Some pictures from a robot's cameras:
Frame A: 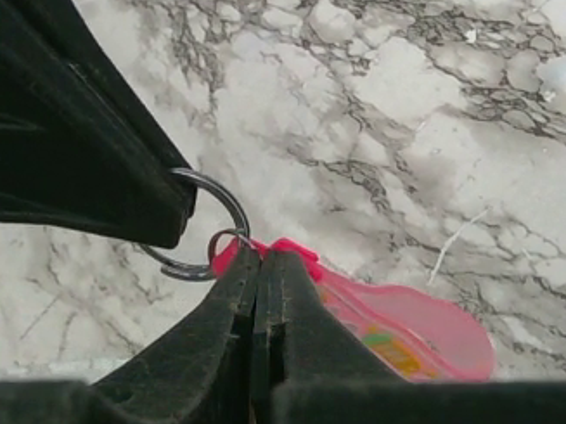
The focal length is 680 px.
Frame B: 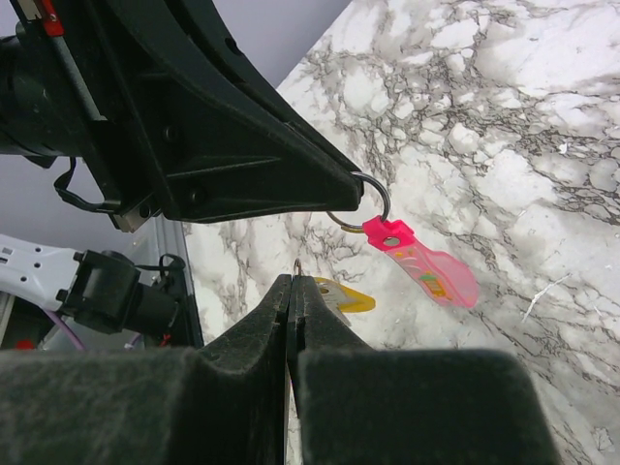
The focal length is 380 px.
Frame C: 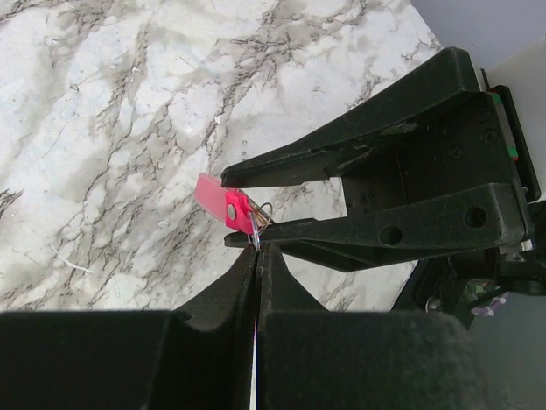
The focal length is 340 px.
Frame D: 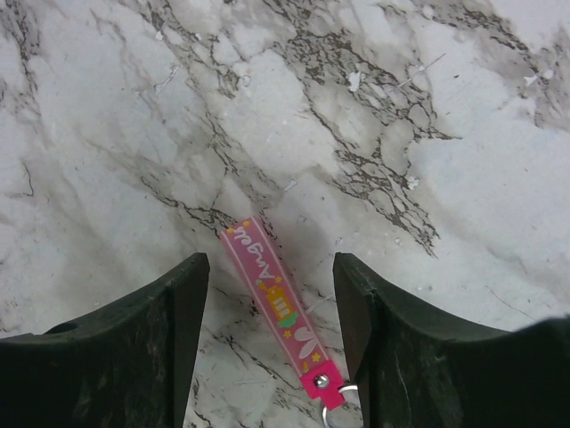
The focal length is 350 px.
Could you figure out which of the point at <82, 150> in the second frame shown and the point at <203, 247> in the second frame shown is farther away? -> The point at <203, 247> in the second frame shown is farther.
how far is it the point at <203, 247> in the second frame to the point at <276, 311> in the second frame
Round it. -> That's roughly 49 cm.
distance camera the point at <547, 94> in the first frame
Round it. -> It's about 31 cm away.
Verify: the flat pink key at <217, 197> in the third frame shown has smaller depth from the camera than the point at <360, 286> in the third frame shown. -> Yes.
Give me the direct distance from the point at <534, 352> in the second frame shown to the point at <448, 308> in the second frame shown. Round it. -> It's about 6 cm.
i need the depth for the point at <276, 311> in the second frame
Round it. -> Close to 10 cm.
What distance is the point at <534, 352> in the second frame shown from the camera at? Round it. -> Approximately 24 cm.
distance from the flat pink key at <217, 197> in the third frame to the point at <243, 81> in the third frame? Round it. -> Around 24 cm, point to point.
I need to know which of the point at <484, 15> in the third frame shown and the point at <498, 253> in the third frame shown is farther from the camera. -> The more distant is the point at <484, 15> in the third frame shown.
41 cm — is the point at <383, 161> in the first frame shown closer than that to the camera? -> Yes.
